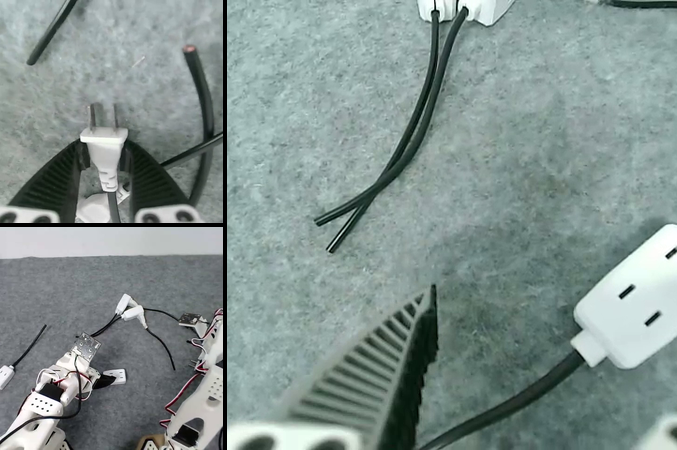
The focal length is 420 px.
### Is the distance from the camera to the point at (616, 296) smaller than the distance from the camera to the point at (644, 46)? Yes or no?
yes

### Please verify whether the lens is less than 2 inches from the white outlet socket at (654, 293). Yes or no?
no

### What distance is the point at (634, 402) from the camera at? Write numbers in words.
six inches

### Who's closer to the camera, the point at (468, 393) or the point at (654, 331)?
the point at (654, 331)

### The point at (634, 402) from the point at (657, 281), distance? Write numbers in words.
two inches

